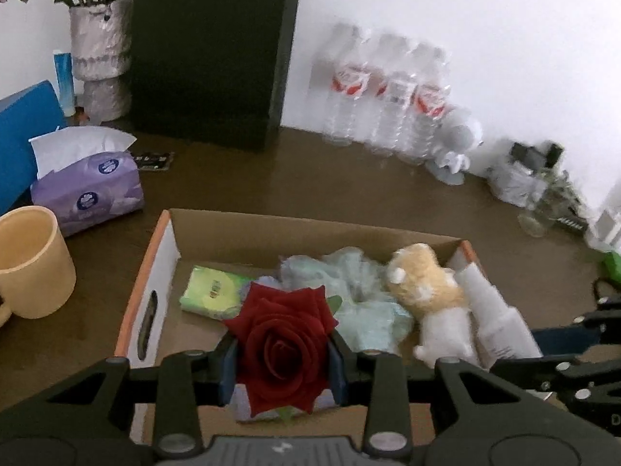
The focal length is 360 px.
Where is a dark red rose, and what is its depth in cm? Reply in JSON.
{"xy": [282, 331], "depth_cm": 13.6}
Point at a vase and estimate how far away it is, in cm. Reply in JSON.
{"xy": [100, 28], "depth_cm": 47.8}
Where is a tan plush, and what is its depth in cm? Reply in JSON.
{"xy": [425, 287], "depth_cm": 32.5}
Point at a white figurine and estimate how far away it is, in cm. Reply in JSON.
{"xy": [459, 133], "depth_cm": 55.7}
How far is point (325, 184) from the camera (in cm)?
55.0
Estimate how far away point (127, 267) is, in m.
0.380
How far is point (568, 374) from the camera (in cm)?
12.5
